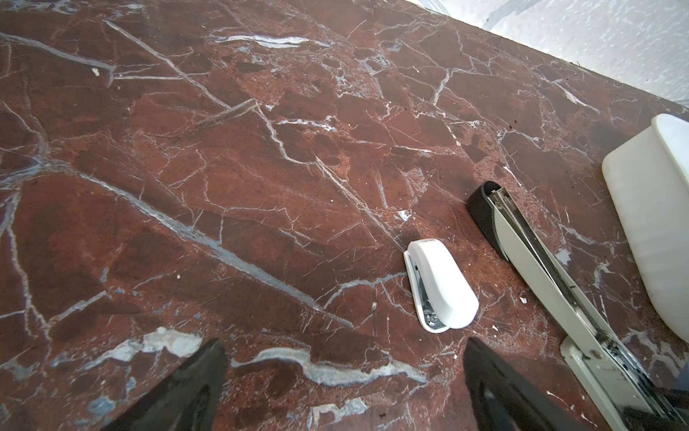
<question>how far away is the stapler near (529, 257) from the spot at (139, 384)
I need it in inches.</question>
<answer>11.0 inches.</answer>
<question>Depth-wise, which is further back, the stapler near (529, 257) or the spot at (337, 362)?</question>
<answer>The stapler near (529, 257).</answer>
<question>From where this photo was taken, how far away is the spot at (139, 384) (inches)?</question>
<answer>5.1 inches.</answer>
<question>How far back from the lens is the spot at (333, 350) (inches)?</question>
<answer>6.3 inches.</answer>
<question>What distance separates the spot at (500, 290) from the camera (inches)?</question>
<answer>8.2 inches.</answer>
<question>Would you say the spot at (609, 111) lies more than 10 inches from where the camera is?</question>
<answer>Yep.</answer>
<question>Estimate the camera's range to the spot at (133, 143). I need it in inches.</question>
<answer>7.2 inches.</answer>
